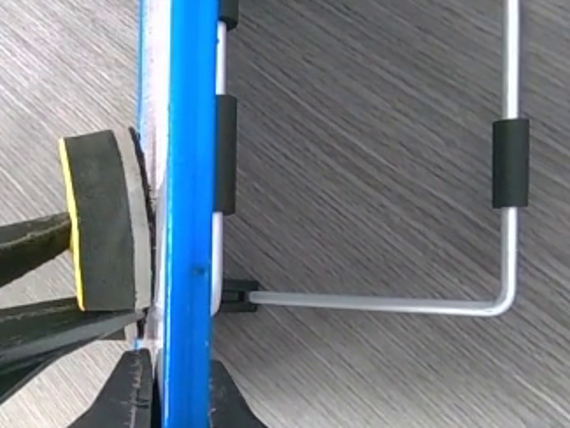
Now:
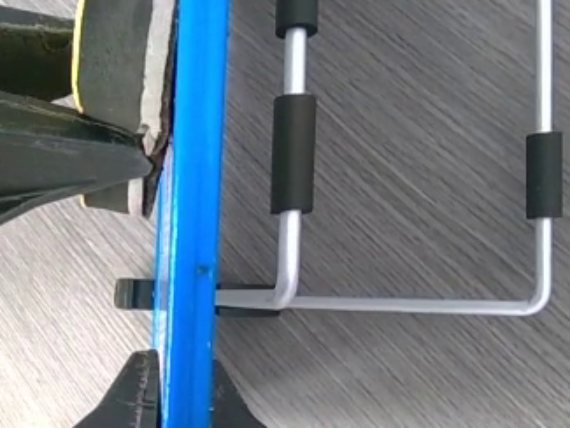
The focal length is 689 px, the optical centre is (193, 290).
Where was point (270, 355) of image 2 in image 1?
[253, 338]
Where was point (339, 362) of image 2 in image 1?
[319, 339]
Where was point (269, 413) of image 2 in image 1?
[256, 396]
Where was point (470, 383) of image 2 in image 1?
[449, 346]
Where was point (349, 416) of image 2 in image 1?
[334, 392]
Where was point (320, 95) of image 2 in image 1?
[276, 75]
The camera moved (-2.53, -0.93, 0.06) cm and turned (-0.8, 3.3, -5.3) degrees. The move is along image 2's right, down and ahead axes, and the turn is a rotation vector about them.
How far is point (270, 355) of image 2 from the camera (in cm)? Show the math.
In image 1: (253, 338)
Lens distortion: small
With the camera's turn undone = (253, 338) rotated by (0.8, -3.3, 5.3) degrees = (209, 332)
Parallax in x = 209 - 270 = -61 px
Pixels from centre = 209 - 193 = 16 px
Depth = (focal length * move right - pixels from centre * move ahead) / parallax = (689 * (-2.53) - 16 * 0.06) / (-61) = (-1743.17 - 0.96) / (-61) = -1744.13 / (-61) = 28.6 cm
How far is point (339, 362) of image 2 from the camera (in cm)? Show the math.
In image 1: (319, 339)
Lens distortion: small
With the camera's turn undone = (319, 339) rotated by (0.8, -3.3, 5.3) degrees = (274, 338)
Parallax in x = 274 - 339 = -65 px
Pixels from centre = 274 - 193 = 81 px
Depth = (focal length * move right - pixels from centre * move ahead) / parallax = (689 * (-2.53) - 81 * 0.06) / (-65) = (-1743.17 - 4.86) / (-65) = -1748.03 / (-65) = 26.9 cm
